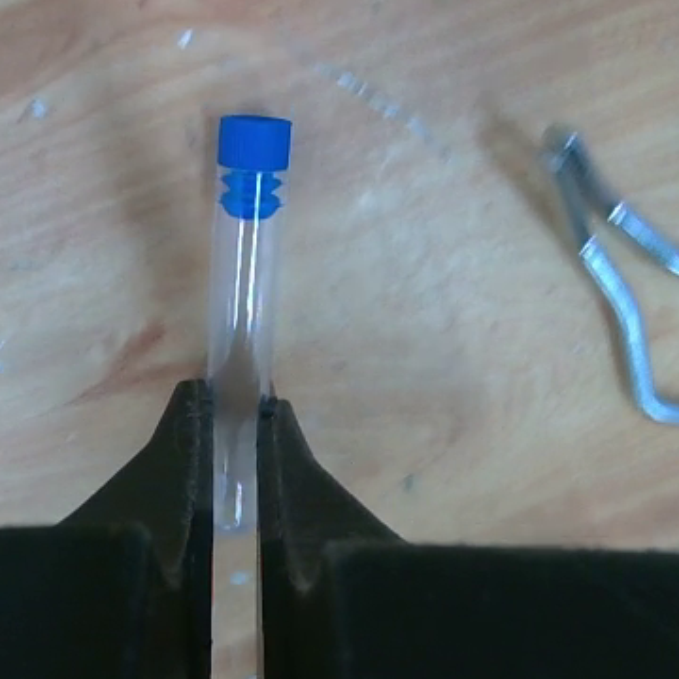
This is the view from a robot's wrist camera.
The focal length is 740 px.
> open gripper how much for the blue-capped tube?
About 1.3 centimeters.
